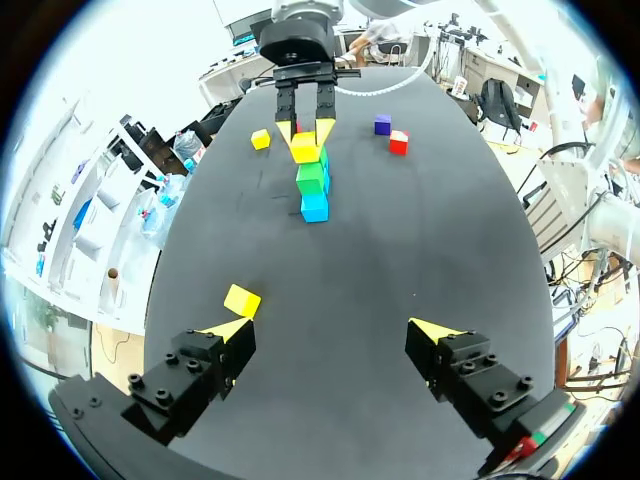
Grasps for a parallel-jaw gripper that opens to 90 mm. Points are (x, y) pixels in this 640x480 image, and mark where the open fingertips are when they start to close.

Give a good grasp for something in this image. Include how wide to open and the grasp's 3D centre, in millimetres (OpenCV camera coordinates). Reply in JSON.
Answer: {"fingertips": [[384, 144], [412, 147]], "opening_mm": 50, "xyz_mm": [122, -173, 326]}

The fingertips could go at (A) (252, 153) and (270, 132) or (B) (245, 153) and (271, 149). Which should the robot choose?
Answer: A

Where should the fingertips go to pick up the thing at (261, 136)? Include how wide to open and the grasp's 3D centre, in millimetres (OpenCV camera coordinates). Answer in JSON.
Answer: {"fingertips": [[251, 145], [274, 139]], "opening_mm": 54, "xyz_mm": [-145, -222, 402]}

